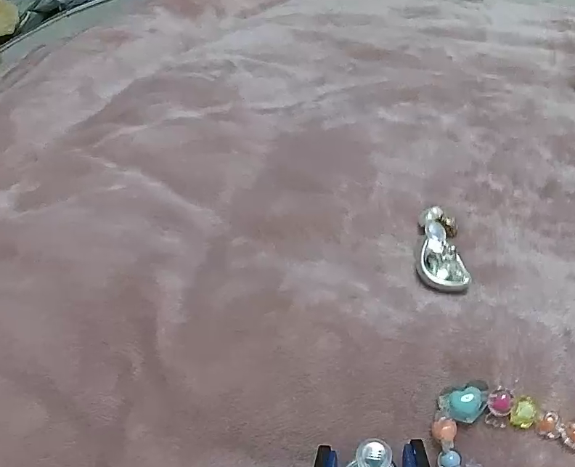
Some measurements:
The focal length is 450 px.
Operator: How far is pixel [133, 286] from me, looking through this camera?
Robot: Approximately 177 millimetres
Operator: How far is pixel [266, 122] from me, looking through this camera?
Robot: Approximately 274 millimetres
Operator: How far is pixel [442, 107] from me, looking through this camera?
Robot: Approximately 276 millimetres
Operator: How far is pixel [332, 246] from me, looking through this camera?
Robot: Approximately 185 millimetres
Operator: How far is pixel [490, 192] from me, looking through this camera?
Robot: Approximately 206 millimetres
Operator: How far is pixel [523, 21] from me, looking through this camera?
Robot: Approximately 450 millimetres
